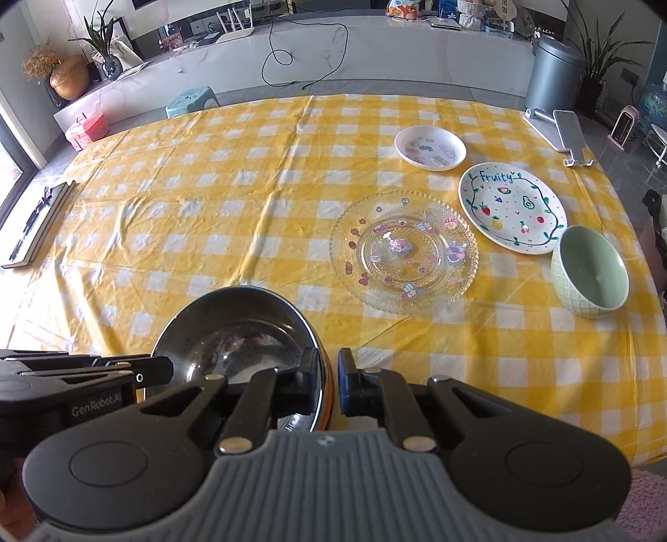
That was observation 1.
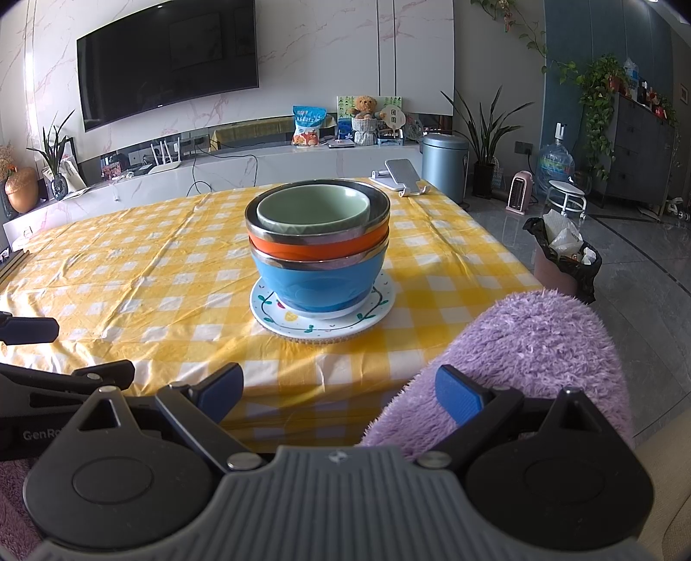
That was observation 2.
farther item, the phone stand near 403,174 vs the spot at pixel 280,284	The phone stand near 403,174.
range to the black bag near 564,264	29.5 inches.
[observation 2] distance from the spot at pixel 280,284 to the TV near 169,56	75.6 inches.
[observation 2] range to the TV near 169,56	50.8 inches.
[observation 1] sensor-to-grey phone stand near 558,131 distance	13.6 inches.
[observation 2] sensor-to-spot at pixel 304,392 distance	10.4 inches.
